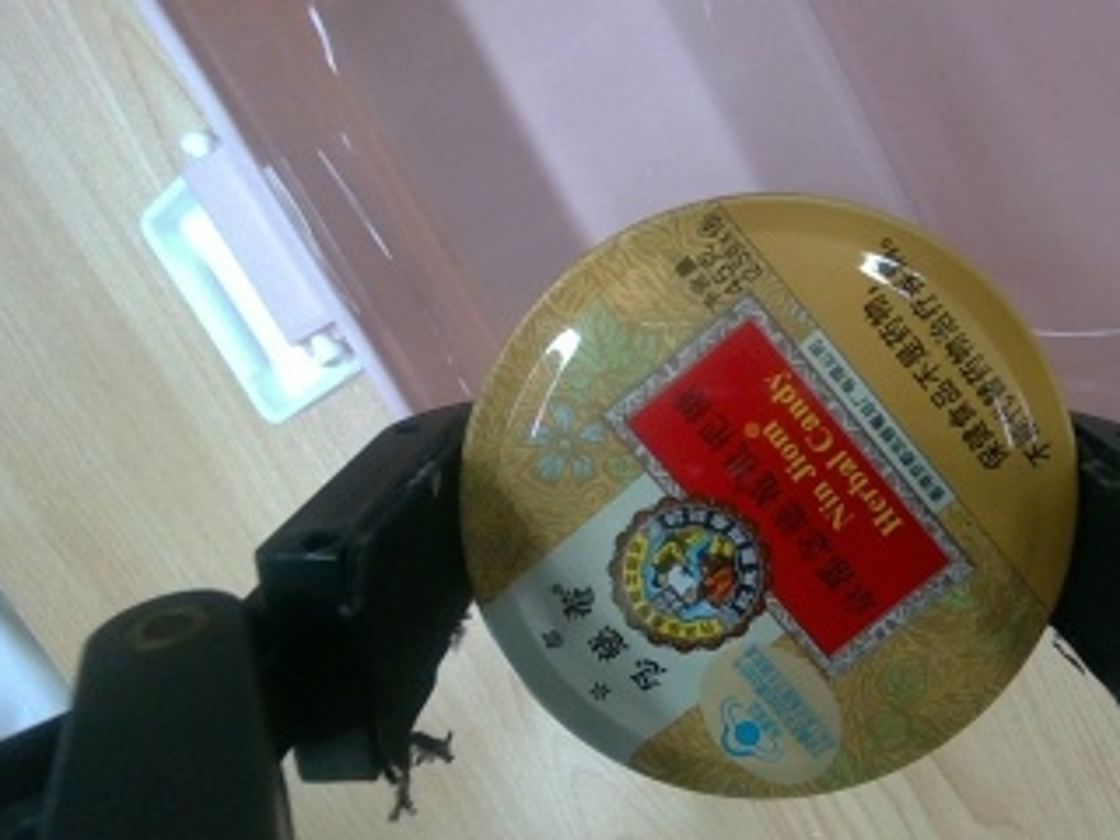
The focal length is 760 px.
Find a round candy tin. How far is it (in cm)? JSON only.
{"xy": [768, 449], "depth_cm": 8.1}
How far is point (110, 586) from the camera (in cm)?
24.5
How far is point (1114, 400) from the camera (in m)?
0.157
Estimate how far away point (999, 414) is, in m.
0.081
